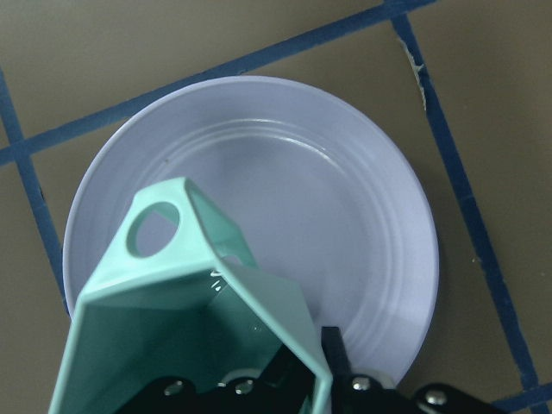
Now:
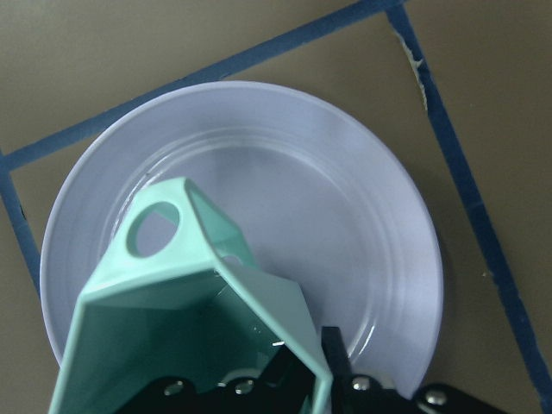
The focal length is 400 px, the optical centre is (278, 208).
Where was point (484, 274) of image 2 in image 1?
[473, 260]
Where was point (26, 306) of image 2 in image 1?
[42, 284]
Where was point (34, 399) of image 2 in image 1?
[47, 374]
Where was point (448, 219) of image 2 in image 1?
[442, 209]
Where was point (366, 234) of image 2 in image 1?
[369, 221]
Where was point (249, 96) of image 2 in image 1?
[267, 90]
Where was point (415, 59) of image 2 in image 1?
[416, 64]
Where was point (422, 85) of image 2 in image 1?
[422, 88]
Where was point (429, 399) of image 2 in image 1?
on the gripper
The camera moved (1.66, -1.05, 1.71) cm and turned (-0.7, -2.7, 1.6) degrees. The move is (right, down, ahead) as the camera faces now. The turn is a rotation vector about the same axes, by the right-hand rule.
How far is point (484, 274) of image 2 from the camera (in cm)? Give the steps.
Match in image 1: (473, 260)
Lens distortion: small
With the camera's turn undone = (473, 260) rotated by (0.7, 2.7, -1.6) degrees = (498, 250)
Parallax in y = 250 − 274 = -24 px
Pixels from centre = 250 − 208 = 42 px
Depth = (focal length × move down − pixels from centre × move ahead) / parallax = (400 × (-1.05) − 42 × 1.71) / (-24) = (-420 − 71.82) / (-24) = -491.82 / (-24) = 20.5 cm
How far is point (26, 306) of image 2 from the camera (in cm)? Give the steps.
Match in image 1: (42, 284)
Lens distortion: small
With the camera's turn undone = (42, 284) rotated by (0.7, 2.7, -1.6) degrees = (69, 283)
Parallax in x = 69 − 26 = 43 px
Pixels from centre = 69 − 278 = -209 px
Depth = (focal length × move right − pixels from centre × move ahead) / parallax = (400 × 1.66 − (-209) × 1.71) / 43 = (664 − (-357.39)) / 43 = 1021.39 / 43 = 23.8 cm
